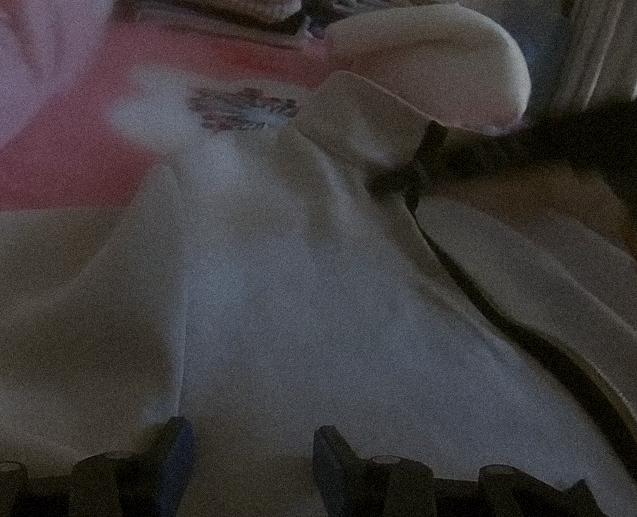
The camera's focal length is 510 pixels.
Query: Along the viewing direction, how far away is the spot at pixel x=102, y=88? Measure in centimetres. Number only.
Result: 37
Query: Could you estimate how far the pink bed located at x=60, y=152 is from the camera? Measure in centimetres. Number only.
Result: 27
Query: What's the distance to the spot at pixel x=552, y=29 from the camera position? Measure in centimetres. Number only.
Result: 155
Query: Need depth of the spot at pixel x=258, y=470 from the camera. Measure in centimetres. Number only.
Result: 14
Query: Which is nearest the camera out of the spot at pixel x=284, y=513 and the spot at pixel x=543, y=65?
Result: spot at pixel x=284, y=513
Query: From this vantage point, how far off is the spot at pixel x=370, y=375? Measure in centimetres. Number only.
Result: 18
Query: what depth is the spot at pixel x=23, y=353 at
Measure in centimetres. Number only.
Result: 14
